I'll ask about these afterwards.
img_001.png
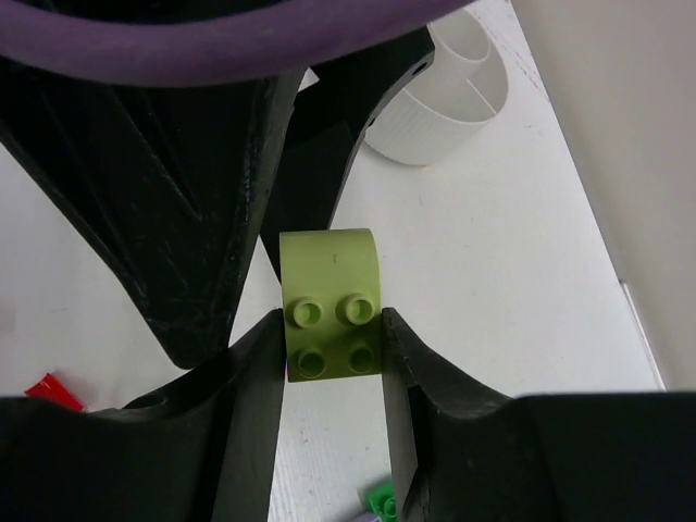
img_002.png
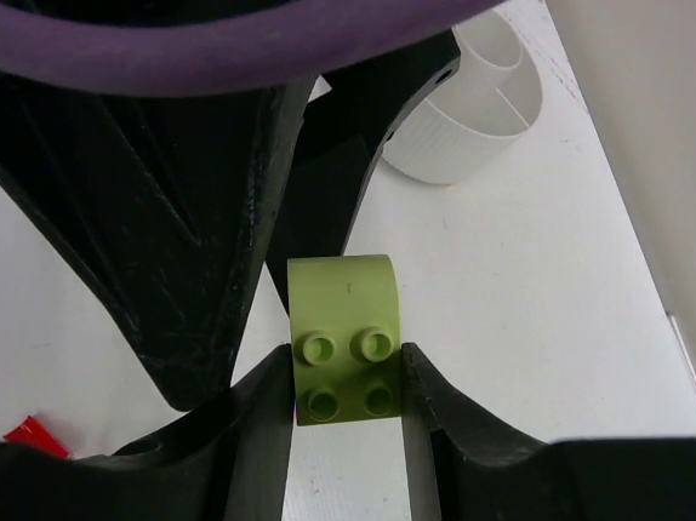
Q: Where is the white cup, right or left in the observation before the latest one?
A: right
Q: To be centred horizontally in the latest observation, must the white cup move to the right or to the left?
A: left
